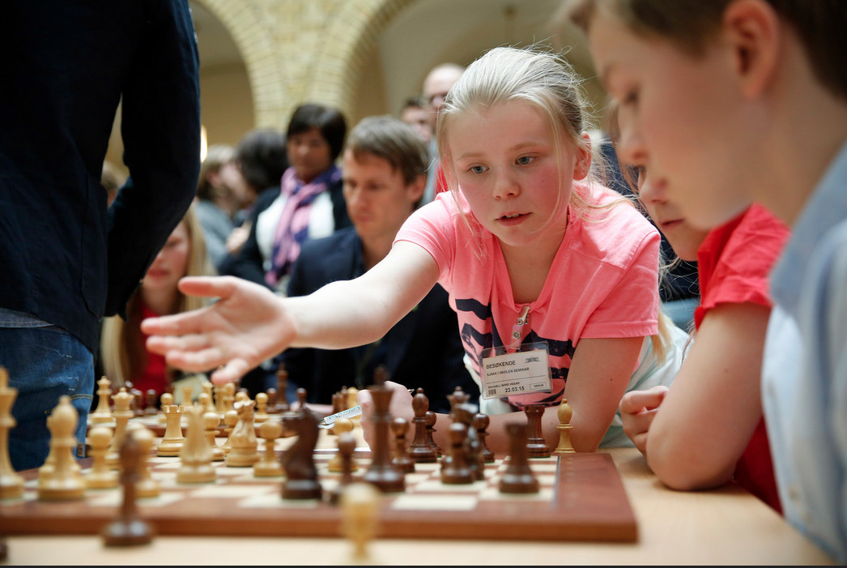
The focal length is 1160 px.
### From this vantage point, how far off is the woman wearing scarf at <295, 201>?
About 12.7 ft.

